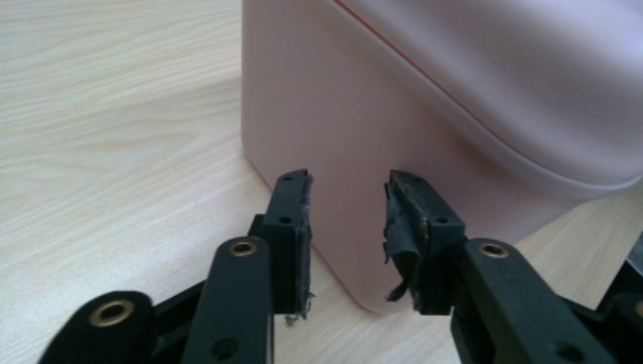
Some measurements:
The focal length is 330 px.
how far away is the spot at pixel <308, 91> from the camera in this shot
Use inches. Just the number. Answer: 5
Tell me the distance from the viewpoint to the spot at pixel <466, 217>. Use inches. Just the number. Answer: 3
Which object lies further away from the lens, the spot at pixel <516, 167> or the spot at pixel <38, 298>? Answer: spot at pixel <38, 298>
